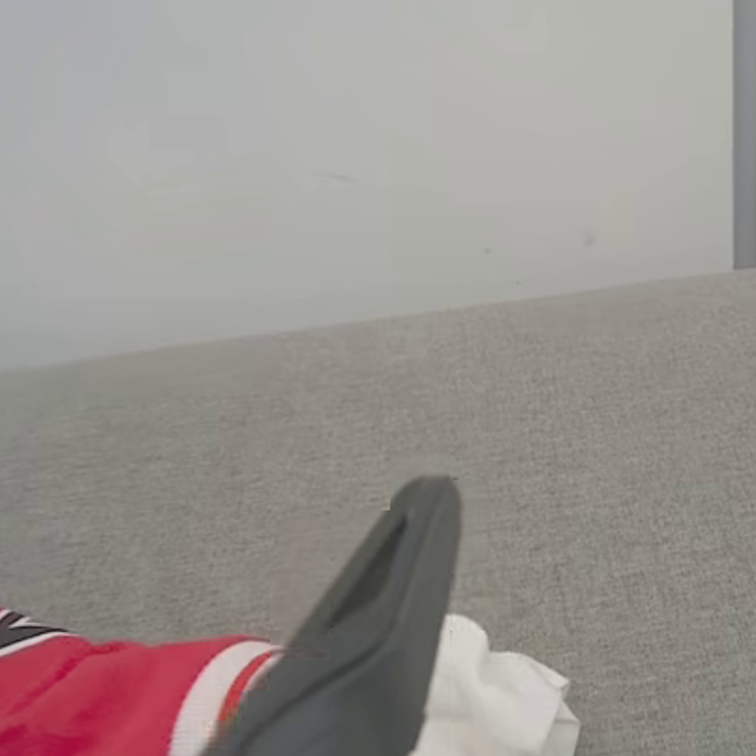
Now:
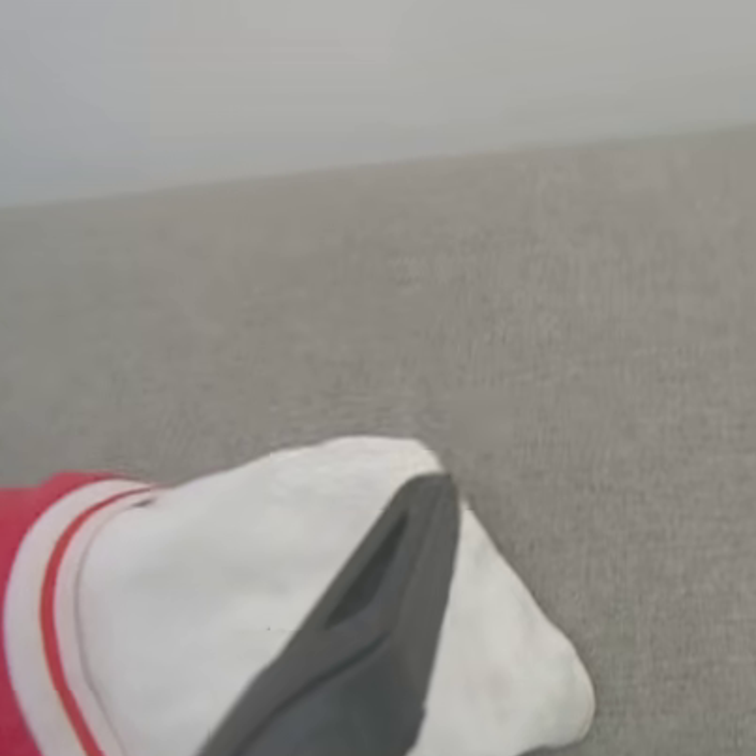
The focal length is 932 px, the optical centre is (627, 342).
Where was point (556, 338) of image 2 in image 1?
[298, 507]
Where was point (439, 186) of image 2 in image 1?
[201, 371]
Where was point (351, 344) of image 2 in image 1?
[88, 527]
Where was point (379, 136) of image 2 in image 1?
[162, 330]
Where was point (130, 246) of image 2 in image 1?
out of view
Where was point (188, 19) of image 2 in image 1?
out of view
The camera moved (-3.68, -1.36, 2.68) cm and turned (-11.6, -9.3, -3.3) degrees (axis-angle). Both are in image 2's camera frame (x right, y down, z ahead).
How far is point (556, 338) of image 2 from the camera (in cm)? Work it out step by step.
Same point in image 1: (298, 507)
Lens distortion: small
With the camera's turn undone = (298, 507) rotated by (11.6, 9.3, 3.3) degrees = (461, 300)
Disparity in x = 461 - 556 = -95 px
Pixels from centre = 461 - 627 = -166 px
Depth = (focal length * move right - pixels from centre * move ahead) / disparity = (932 * (-3.68) - (-166) * 2.68) / (-95) = (-3429.76 - (-444.88)) / (-95) = -2984.88 / (-95) = 31.4 cm
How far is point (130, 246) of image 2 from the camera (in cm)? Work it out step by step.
Same point in image 1: out of view, so can't triangulate
Depth ≈ 39.0 cm
